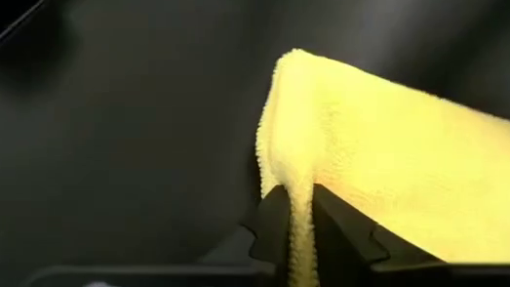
The yellow towel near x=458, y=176, relative to the gripper: left side or right side?
a: left
b: right
b
How far forward, along the gripper's axis, is the yellow towel from the tips of the jaws?
a: 5.2 cm
b: 2.7 cm
b
